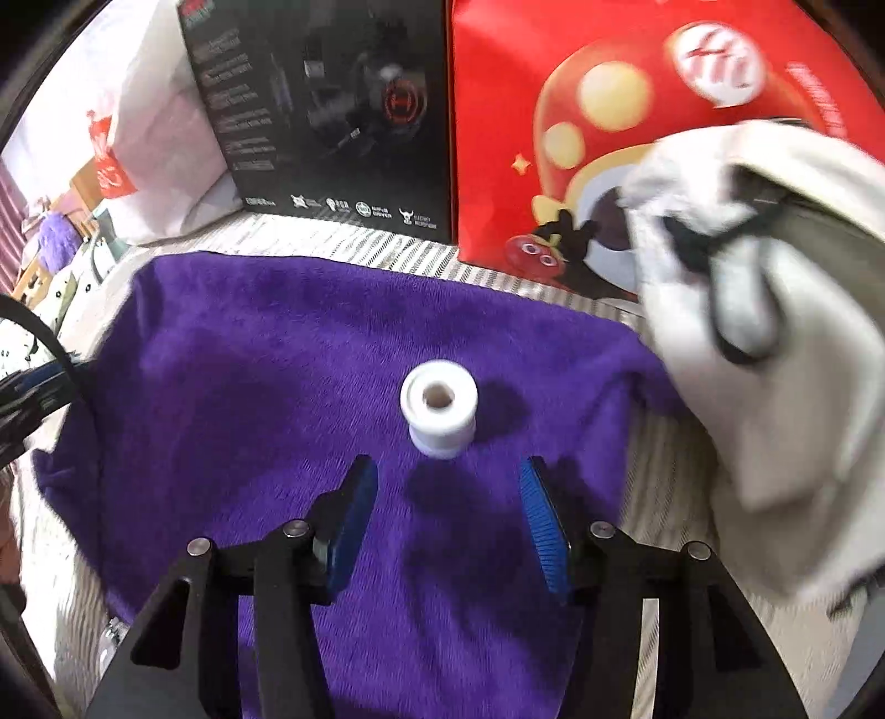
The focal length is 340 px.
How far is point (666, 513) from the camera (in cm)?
13.0
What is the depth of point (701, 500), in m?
0.13
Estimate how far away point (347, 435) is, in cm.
14.9
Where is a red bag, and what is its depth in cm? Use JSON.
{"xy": [576, 138], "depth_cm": 10.4}
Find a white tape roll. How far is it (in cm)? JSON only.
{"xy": [437, 395], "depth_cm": 12.9}
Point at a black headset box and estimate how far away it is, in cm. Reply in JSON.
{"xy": [327, 98], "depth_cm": 13.7}
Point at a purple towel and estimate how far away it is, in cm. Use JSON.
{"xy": [241, 380], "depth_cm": 16.4}
